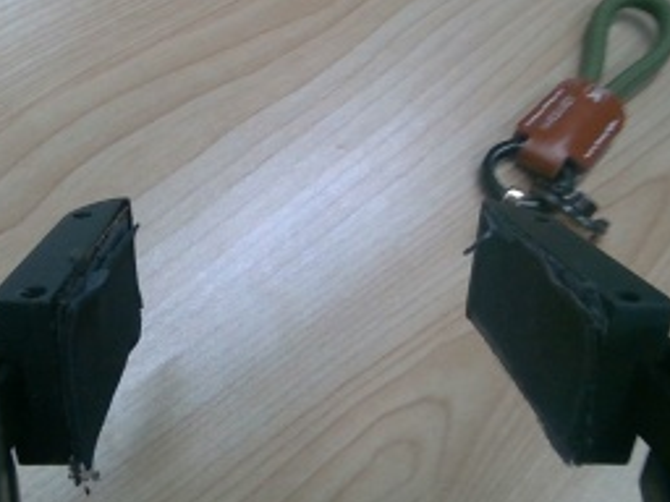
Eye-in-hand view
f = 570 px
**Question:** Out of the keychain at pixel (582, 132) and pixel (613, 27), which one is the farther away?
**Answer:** pixel (613, 27)

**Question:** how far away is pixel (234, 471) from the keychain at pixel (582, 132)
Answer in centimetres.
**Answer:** 14.8

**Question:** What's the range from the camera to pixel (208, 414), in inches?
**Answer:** 5.5

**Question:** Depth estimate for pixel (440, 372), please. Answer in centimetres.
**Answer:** 15.8

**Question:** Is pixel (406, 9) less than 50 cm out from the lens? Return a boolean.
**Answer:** true

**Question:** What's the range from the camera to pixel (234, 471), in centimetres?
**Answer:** 13.6

